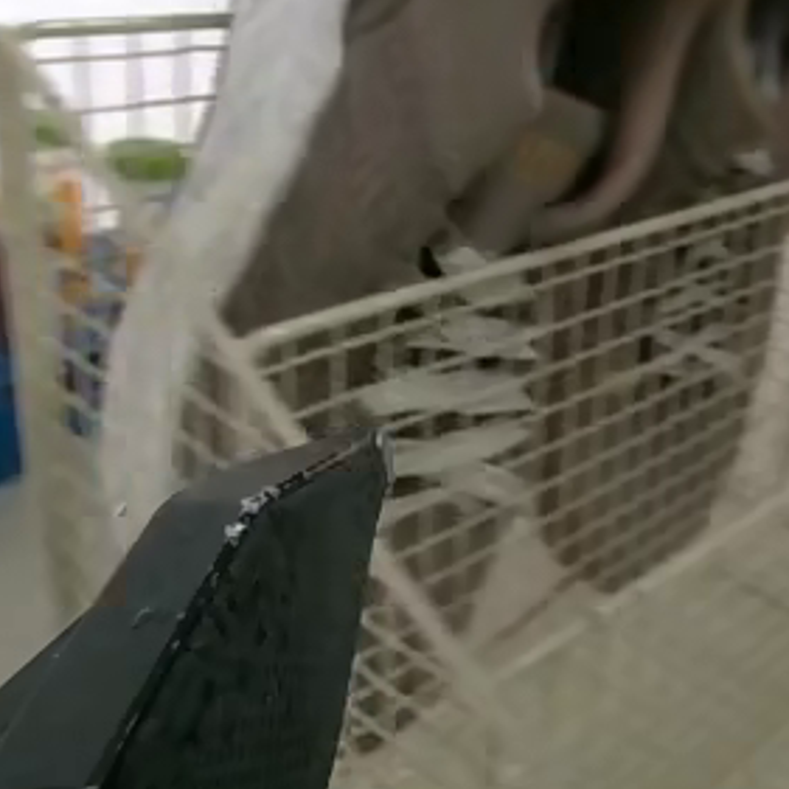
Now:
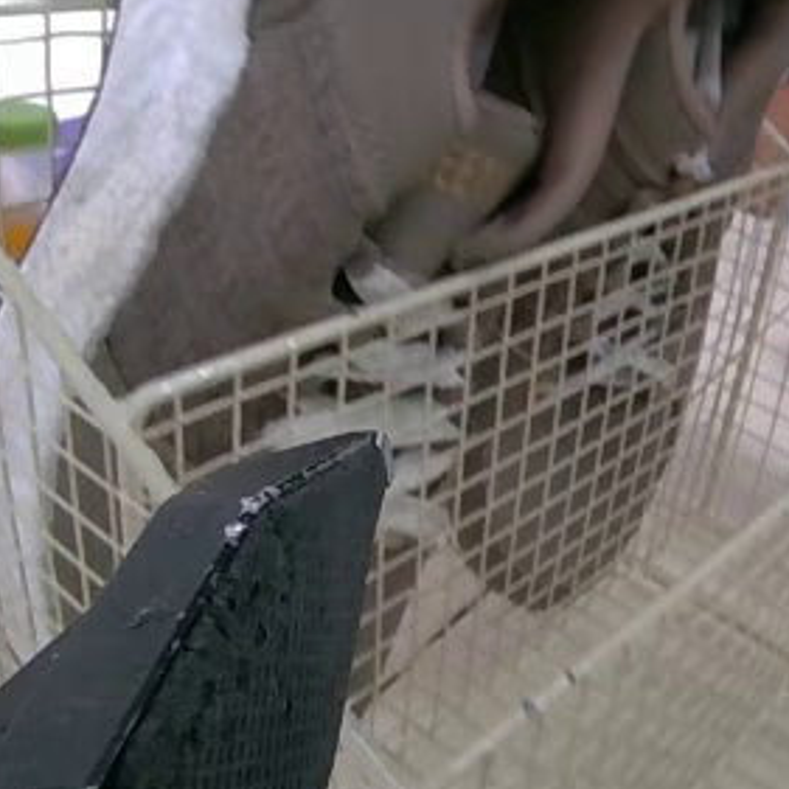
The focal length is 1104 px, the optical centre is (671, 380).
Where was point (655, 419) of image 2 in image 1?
[722, 407]
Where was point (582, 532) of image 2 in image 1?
[654, 512]
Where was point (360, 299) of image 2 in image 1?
[443, 271]
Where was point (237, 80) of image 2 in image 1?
[334, 81]
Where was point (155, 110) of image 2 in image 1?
[264, 110]
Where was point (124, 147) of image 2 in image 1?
[238, 144]
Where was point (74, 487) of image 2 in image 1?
[191, 431]
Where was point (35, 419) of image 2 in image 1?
[159, 372]
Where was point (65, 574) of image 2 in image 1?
hidden
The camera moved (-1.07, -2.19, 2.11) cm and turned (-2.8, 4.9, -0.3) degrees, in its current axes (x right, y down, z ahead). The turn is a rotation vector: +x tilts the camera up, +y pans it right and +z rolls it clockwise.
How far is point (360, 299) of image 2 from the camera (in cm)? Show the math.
Same point in image 1: (443, 271)
Lens distortion: small
With the camera's turn undone = (443, 271) rotated by (2.8, -4.9, 0.3) degrees = (342, 212)
Shift in y = 212 - 299 = -87 px
Pixels from centre = 212 - 380 = -168 px
Depth = (focal length × move down - pixels from centre × move ahead) / shift = (1104 × (-2.19) - (-168) × 2.11) / (-87) = (-2417.76 - (-354.48)) / (-87) = -2063.28 / (-87) = 23.7 cm
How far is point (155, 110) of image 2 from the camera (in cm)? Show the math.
Same point in image 1: (264, 110)
Lens distortion: small
With the camera's turn undone = (264, 110) rotated by (2.8, -4.9, 0.3) degrees = (148, 38)
Shift in y = 38 - 110 = -72 px
Pixels from centre = 38 - 380 = -342 px
Depth = (focal length × move down - pixels from centre × move ahead) / shift = (1104 × (-2.19) - (-342) × 2.11) / (-72) = (-2417.76 - (-721.62)) / (-72) = -1696.14 / (-72) = 23.6 cm
